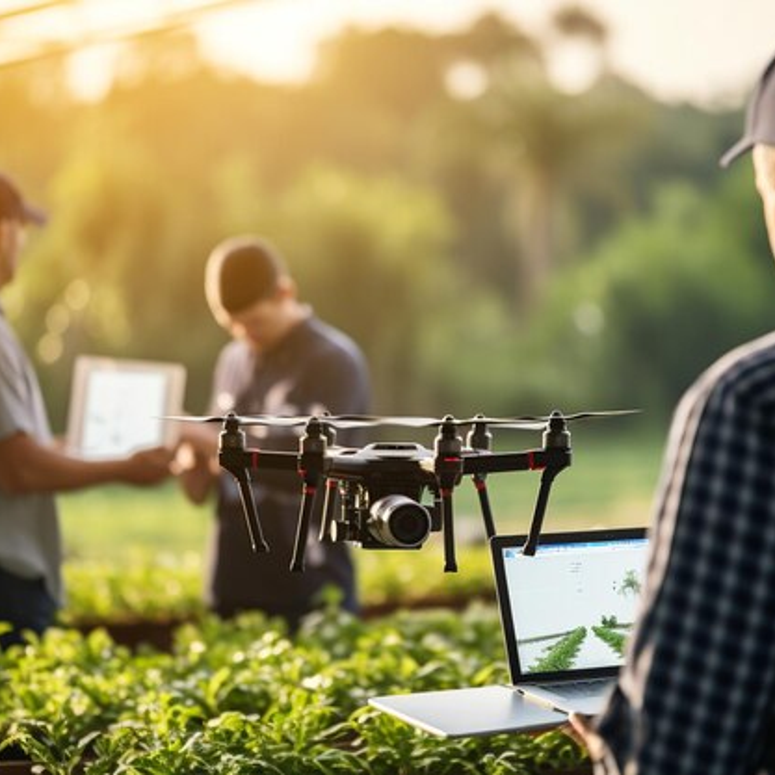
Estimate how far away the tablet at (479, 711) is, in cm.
254.3
